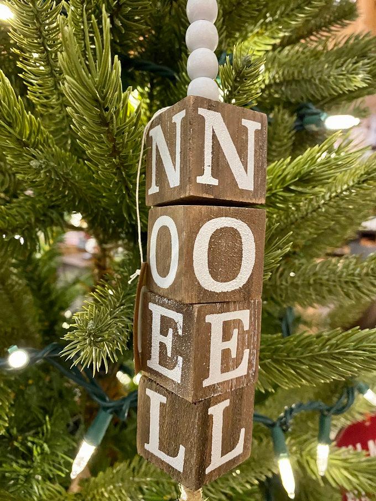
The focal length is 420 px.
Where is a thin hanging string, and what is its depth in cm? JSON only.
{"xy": [137, 187], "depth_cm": 18.1}
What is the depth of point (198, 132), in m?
0.17
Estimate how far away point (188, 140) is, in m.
0.17
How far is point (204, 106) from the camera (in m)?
0.17
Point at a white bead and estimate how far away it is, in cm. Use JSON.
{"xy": [201, 36], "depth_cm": 17.2}
